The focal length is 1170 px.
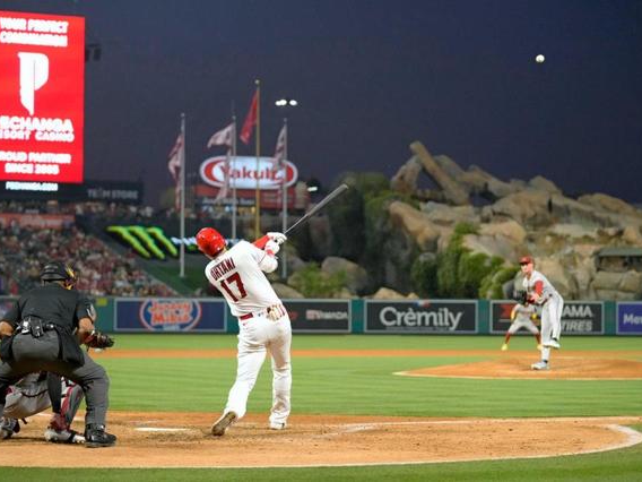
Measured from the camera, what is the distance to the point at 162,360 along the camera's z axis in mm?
27297

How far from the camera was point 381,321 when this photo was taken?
44.6 meters

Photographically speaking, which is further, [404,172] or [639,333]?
[404,172]

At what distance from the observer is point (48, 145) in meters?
41.1

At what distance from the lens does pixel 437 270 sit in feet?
205

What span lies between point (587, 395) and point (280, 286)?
41.9 meters

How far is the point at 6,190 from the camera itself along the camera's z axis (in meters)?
41.9

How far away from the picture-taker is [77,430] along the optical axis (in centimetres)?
1121

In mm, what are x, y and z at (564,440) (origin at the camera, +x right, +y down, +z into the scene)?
(2163, 1772, 10449)

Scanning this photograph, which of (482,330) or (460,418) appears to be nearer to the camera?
(460,418)

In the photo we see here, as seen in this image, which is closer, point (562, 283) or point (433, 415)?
point (433, 415)

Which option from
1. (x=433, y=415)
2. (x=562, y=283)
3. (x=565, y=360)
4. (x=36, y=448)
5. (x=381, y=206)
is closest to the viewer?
(x=36, y=448)

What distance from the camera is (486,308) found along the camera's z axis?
145 feet

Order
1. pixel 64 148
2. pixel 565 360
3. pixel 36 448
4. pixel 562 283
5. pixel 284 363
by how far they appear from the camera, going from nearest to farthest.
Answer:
pixel 36 448 < pixel 284 363 < pixel 565 360 < pixel 64 148 < pixel 562 283

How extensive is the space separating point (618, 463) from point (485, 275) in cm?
4996

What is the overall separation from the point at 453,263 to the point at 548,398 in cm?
4517

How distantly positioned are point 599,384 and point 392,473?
1145 cm

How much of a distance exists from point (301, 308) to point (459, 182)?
33.4 m

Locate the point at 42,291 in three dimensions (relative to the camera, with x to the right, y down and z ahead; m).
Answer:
(-2.34, 0.42, 9.83)

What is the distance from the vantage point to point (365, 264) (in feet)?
238

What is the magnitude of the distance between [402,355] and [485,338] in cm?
1234

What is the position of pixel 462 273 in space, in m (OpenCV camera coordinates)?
(7.20, 1.64, 59.72)

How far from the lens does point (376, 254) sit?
234 feet
